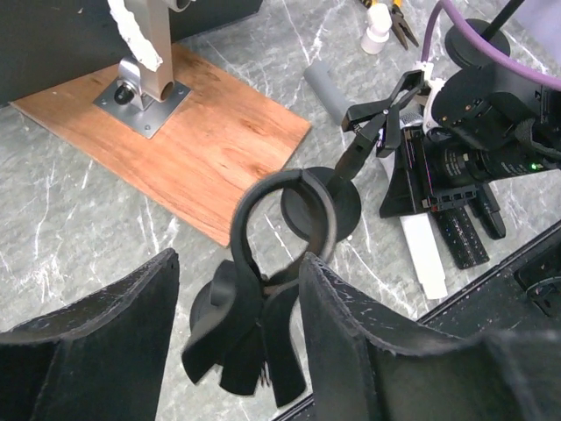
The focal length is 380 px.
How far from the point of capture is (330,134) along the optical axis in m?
0.569

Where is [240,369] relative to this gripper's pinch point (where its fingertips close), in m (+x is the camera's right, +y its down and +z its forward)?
(-0.001, 0.050, 0.012)

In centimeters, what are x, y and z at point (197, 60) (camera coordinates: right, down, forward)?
(-12.5, -22.6, 56.1)

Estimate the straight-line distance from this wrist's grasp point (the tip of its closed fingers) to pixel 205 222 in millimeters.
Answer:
341

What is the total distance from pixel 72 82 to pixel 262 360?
1.702 feet

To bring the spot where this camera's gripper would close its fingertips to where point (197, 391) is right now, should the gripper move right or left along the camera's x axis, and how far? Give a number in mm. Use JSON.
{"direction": "left", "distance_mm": 79}

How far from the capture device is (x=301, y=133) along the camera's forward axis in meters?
0.546

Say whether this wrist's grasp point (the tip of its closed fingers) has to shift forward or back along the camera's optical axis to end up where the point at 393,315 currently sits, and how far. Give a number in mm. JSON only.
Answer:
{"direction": "back", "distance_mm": 62}

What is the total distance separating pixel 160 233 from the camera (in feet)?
1.571

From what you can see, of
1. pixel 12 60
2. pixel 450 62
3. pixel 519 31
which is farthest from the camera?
pixel 519 31

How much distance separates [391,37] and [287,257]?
427 mm

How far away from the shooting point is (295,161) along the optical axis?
54.4cm

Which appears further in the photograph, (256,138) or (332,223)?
(256,138)

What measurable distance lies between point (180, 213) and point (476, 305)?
407 millimetres

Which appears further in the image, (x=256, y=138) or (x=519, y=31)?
(x=519, y=31)

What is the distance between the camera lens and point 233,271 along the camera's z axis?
0.154 m

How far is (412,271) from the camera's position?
50.7cm

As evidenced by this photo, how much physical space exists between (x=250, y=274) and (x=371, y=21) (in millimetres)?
573

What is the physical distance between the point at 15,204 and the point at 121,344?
0.488 metres

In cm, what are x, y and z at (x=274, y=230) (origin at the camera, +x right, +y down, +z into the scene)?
(-0.8, 2.6, 50.5)

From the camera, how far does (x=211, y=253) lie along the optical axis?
1.577ft

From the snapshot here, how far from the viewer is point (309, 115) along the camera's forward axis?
0.575m

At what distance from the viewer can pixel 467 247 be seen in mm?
508

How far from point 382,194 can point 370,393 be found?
50.8 centimetres

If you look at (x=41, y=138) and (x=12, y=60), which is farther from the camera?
(x=41, y=138)

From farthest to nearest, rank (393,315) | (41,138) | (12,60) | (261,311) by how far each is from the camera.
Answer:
1. (41,138)
2. (12,60)
3. (261,311)
4. (393,315)

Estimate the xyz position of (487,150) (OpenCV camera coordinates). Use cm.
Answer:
(18.7, -5.4, 35.4)
